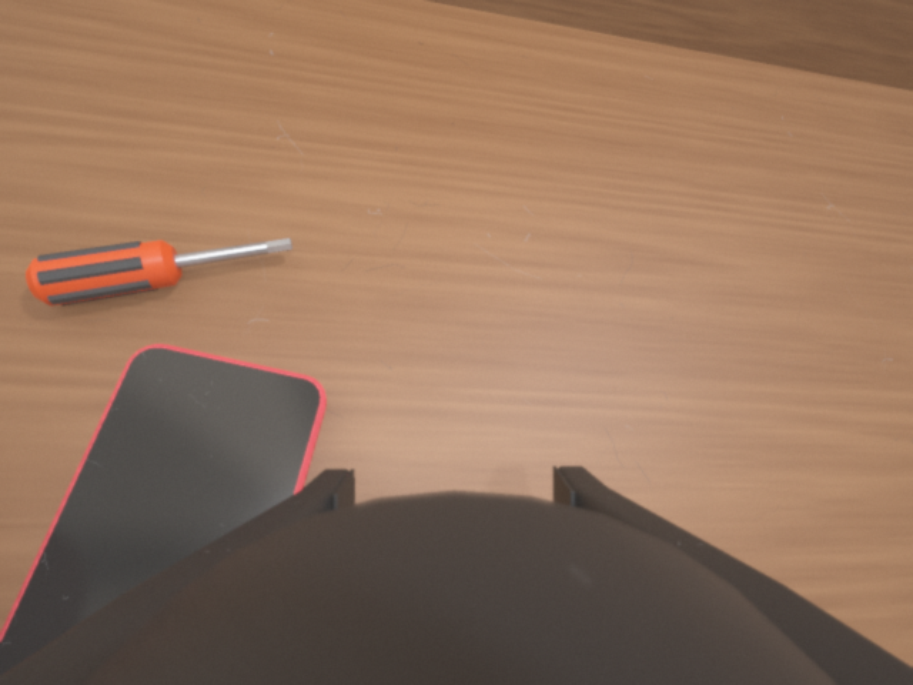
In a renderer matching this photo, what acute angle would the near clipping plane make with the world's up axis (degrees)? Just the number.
65
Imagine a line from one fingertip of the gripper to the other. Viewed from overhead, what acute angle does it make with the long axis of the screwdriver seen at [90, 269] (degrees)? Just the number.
17
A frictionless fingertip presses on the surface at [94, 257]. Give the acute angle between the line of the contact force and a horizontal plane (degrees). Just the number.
82
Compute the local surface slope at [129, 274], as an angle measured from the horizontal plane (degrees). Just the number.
54
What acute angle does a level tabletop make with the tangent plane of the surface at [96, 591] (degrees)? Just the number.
0
